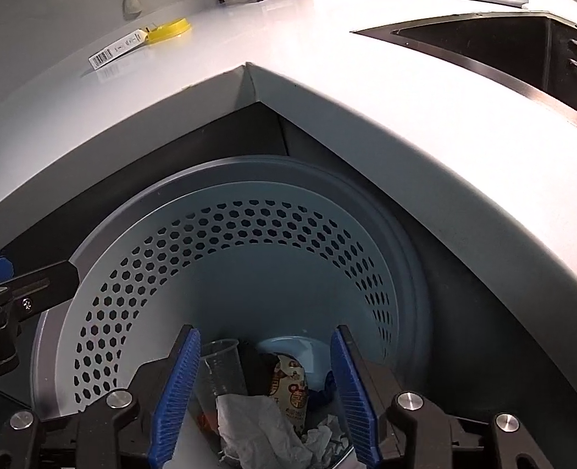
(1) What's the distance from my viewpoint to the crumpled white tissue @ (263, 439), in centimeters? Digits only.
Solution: 28.2
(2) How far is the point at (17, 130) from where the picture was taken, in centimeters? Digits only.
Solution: 35.9
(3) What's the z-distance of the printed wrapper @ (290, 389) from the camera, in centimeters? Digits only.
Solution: 34.3
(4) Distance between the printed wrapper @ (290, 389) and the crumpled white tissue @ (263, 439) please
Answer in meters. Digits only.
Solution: 0.071
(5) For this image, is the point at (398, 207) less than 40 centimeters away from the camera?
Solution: yes
